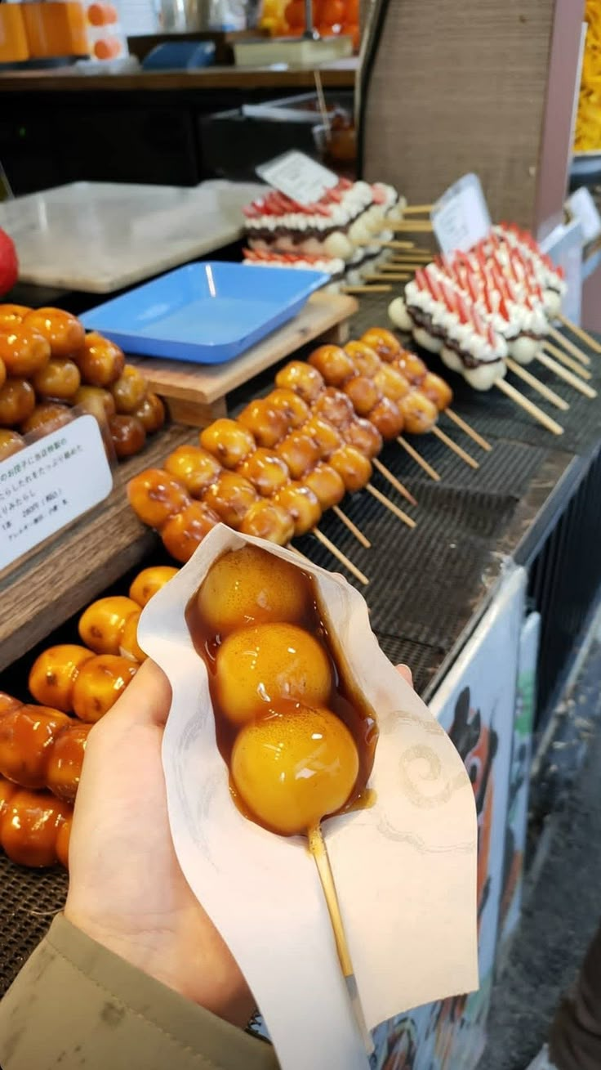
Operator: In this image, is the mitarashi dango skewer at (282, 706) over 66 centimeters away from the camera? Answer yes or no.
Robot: No
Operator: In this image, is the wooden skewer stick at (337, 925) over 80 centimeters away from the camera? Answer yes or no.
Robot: No
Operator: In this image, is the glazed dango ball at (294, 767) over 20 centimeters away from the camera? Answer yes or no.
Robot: Yes
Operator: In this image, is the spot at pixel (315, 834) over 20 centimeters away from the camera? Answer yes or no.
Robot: Yes
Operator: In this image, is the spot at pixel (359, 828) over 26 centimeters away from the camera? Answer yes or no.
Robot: Yes
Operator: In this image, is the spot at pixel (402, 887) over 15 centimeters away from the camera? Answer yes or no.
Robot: Yes
